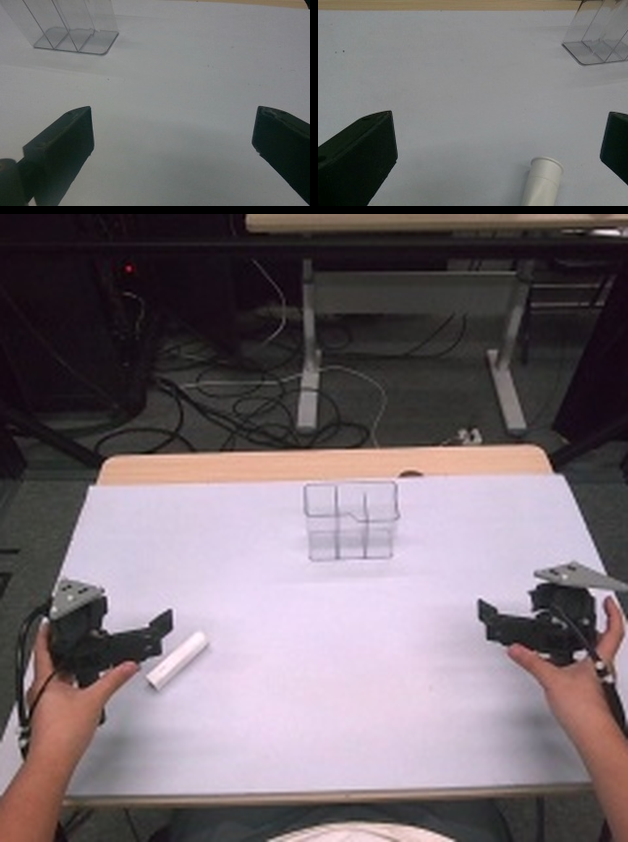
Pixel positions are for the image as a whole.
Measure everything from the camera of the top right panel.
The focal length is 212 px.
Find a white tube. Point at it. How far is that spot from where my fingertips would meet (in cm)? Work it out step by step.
Where the fingertips would meet: at (503, 120), depth ≈ 11.2 cm
White tube: at (538, 199), depth ≈ 15.0 cm
Ahead = object depth − fingertip depth = 15.0 − 11.2 = 3.8 cm
Right of the fingertips ≈ 2.9 cm
Down from the fingertips ≈ 5.7 cm
Distance = √(ahead² + right² + down²) = √(3.8² + 2.9² + 5.7²) = 7.4 cm
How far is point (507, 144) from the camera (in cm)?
20.3
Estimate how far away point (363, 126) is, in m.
0.076
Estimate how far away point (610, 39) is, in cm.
29.3
